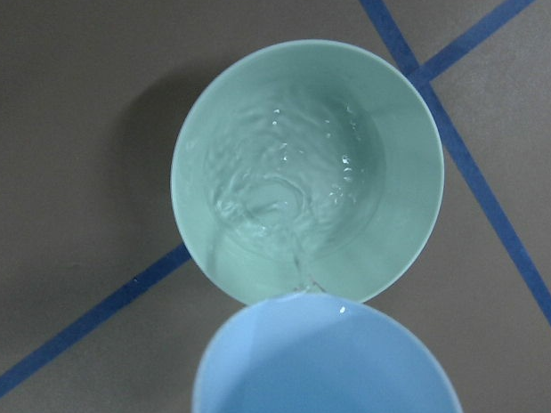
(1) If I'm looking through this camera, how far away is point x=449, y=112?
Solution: 22.4 centimeters
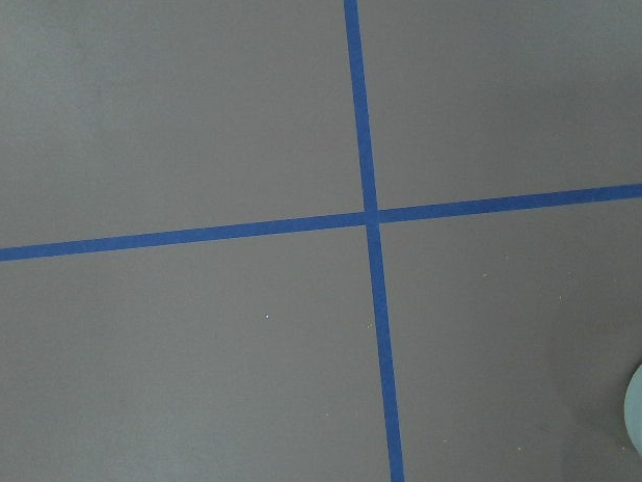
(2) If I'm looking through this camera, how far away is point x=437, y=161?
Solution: 36.1 centimeters
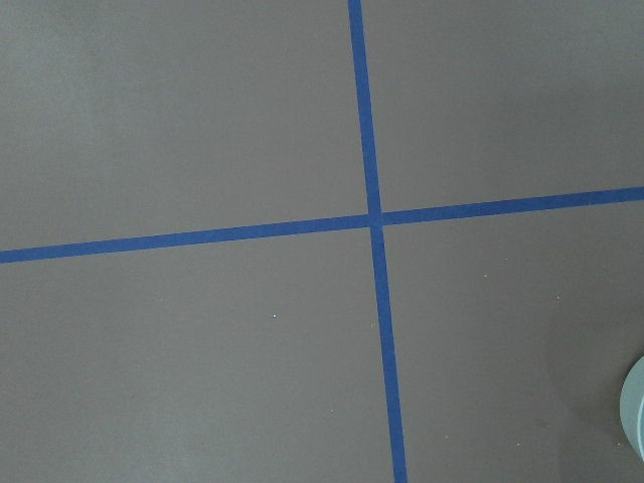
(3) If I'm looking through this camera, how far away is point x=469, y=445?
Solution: 35.9 centimeters
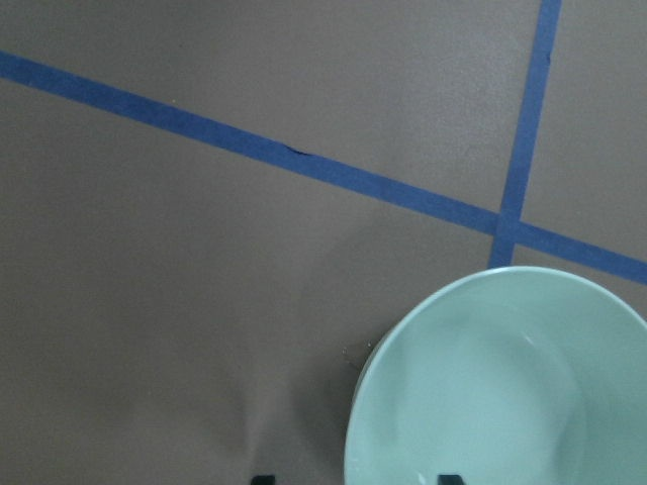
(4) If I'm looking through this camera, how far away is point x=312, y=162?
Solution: 19.2 centimeters
